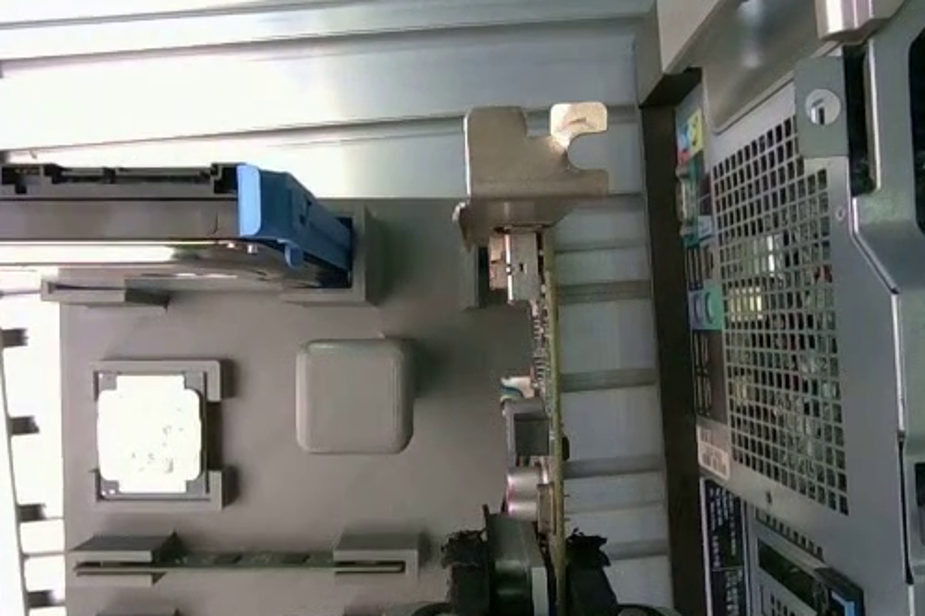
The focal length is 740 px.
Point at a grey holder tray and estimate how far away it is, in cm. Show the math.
Pixel: (267, 525)
Edge pixels: (65, 487), (500, 376)
Apparent size = sqrt((500 - 65)^2 + (487 - 376)^2) = 449 px
Real size: about 19.9 cm
Depth = focal length * real size / apparent size = 740 * 19.9 / 449 = 32.8 cm
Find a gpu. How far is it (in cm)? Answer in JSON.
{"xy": [535, 432], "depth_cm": 15.6}
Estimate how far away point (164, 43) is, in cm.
32.7
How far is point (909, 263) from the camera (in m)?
0.17
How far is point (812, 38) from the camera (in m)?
0.18
